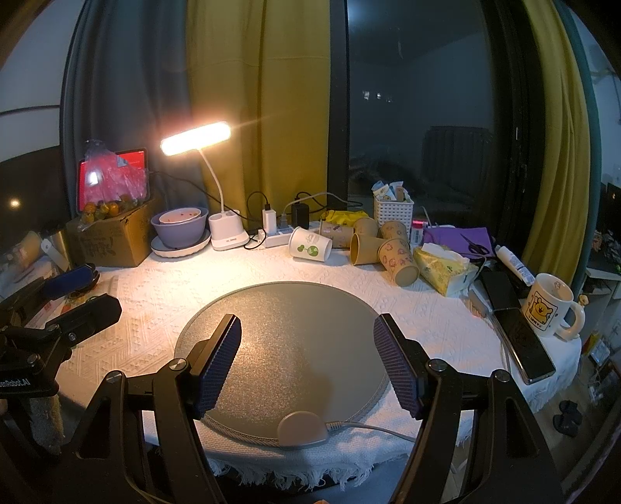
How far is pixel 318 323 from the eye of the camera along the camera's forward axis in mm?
357

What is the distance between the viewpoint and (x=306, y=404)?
0.231 metres

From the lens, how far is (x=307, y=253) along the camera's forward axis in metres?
0.527

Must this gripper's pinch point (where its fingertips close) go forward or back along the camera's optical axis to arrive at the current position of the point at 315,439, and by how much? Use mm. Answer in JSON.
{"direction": "forward", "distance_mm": 54}

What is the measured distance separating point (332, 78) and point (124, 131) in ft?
2.097

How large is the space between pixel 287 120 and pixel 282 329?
1.621 ft

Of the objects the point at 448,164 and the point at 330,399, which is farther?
the point at 448,164

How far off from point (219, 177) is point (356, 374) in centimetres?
56.3

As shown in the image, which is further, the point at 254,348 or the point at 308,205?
the point at 308,205

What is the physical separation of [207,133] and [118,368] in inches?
18.07

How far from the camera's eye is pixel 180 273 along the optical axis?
1.596 feet

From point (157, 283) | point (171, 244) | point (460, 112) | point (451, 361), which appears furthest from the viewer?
point (460, 112)

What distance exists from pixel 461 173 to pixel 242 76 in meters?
0.882

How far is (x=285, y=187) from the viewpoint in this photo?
63.8 cm

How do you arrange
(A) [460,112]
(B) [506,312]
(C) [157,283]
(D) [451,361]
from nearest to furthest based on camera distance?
(D) [451,361]
(B) [506,312]
(C) [157,283]
(A) [460,112]

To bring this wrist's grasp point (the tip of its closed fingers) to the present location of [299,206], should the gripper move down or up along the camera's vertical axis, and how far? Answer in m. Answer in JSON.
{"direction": "up", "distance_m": 0.164}

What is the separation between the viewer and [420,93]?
0.623m

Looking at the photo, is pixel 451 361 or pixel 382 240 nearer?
pixel 451 361

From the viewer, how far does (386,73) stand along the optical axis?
1.871ft

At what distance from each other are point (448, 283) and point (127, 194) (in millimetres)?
787

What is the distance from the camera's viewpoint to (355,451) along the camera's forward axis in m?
0.177

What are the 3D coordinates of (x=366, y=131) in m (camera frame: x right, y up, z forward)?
(0.180, 0.376, 0.649)

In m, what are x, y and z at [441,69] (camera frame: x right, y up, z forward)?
(0.503, 0.691, 0.589)

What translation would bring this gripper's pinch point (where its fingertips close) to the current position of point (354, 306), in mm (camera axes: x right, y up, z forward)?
(77, -52, 261)

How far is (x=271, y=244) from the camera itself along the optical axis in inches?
24.29

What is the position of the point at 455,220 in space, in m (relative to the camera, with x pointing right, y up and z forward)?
(0.657, 0.150, 0.906)

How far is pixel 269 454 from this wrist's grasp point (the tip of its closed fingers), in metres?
0.177
